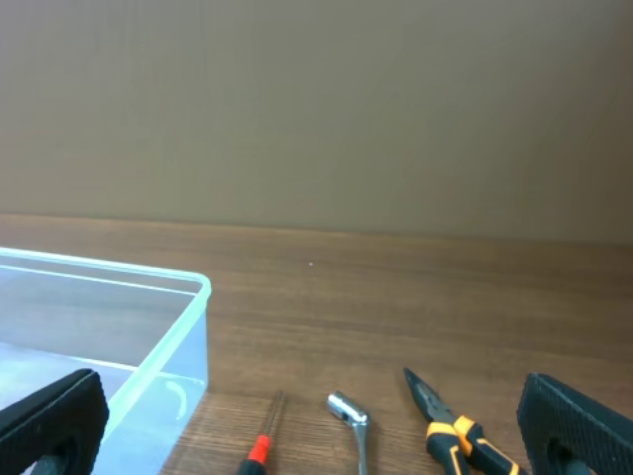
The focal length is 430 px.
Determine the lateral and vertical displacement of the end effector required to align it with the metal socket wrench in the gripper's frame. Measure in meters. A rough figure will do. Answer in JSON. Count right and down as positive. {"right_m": 0.02, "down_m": 0.18}
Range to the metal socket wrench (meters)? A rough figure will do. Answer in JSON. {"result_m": 0.32}
